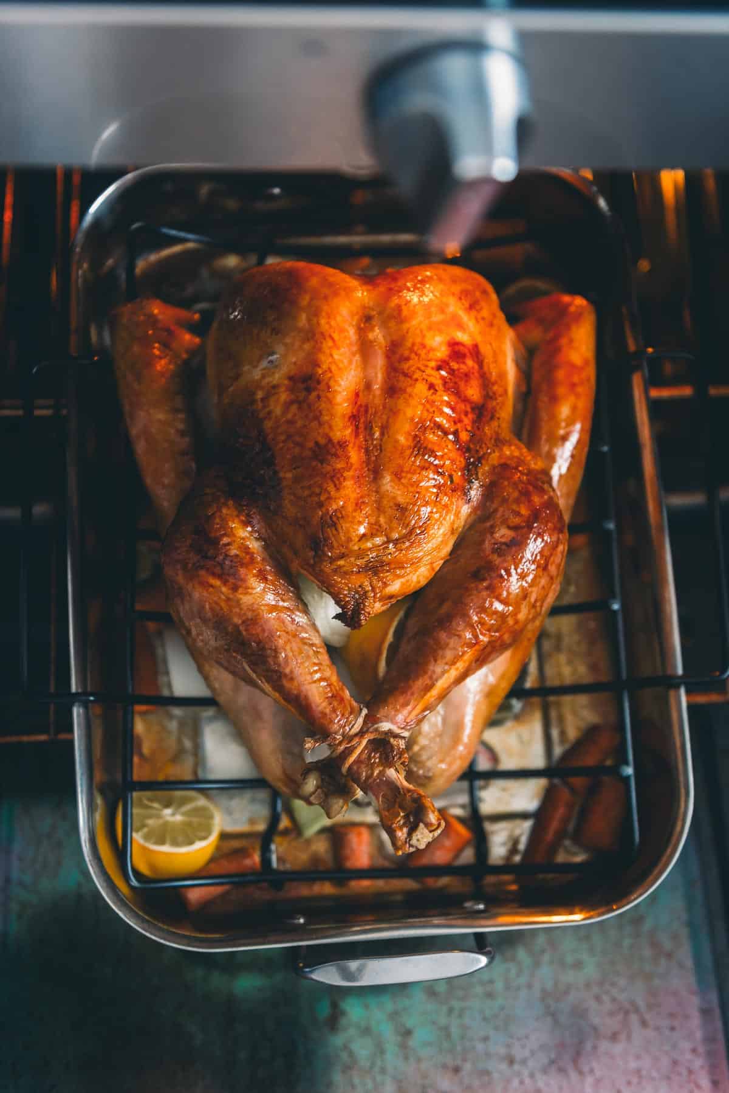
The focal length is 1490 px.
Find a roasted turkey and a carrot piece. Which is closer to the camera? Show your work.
Roasted turkey: pixel (362, 506), depth ≈ 73.1 cm
Carrot piece: pixel (567, 794), depth ≈ 86.5 cm
Comparison: 73.1 < 86.5
Closer: roasted turkey
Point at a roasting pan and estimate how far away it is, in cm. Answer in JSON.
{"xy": [619, 539], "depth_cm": 85.4}
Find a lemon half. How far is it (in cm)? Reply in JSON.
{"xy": [172, 832], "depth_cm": 81.6}
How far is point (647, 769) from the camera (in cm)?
82.9
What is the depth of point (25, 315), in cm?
92.1
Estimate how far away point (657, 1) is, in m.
0.48
